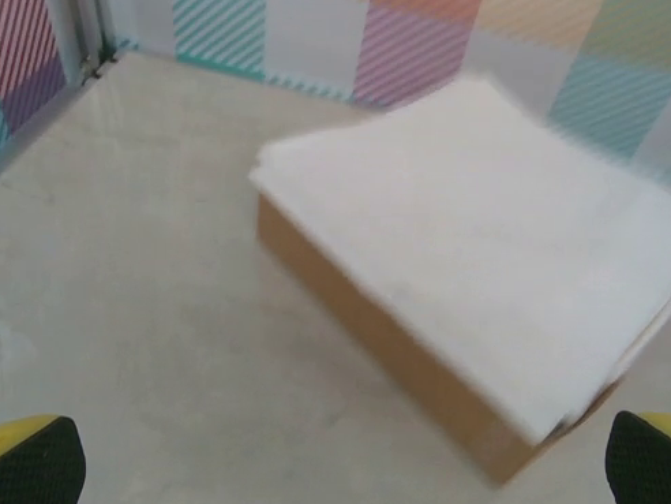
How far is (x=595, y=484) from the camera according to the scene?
0.906 feet

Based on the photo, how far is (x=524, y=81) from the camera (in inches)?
17.91

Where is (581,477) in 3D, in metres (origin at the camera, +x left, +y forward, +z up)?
(-0.128, 0.278, -0.117)

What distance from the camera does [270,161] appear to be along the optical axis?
306 millimetres

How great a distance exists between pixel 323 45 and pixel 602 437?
37.2 cm

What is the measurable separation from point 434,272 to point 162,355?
0.497ft

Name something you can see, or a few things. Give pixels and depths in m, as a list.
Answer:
- brown cardboard tray (375,320): 0.270 m

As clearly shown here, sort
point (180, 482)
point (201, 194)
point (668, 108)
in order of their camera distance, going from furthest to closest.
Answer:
point (668, 108) → point (201, 194) → point (180, 482)

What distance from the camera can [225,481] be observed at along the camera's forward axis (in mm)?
253

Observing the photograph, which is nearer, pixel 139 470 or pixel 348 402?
pixel 139 470

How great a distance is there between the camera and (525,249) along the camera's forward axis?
29.4cm

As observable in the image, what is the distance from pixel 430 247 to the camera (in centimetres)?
28.4

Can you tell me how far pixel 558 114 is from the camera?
0.47m

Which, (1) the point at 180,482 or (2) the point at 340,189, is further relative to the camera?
(2) the point at 340,189

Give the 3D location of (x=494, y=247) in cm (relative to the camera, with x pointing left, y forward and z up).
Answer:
(-8.7, 29.1, 0.2)

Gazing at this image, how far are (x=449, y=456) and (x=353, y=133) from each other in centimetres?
19.6

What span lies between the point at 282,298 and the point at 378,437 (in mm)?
99

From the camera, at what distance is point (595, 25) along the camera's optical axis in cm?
41.0
